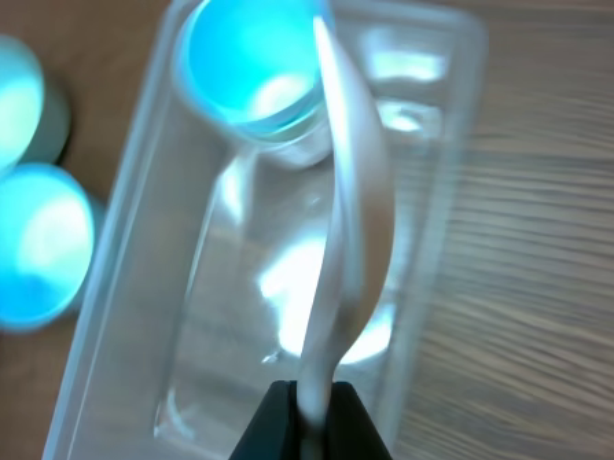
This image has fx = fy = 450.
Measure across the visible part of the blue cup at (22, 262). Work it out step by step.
Actual span ≈ 12.8 cm
Edges: (4, 328), (50, 165)
Apparent span = √((50 - 4)² + (328 - 165)²) = 169 px
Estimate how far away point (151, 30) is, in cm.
38.6
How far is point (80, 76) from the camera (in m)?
0.396
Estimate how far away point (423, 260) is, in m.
0.318
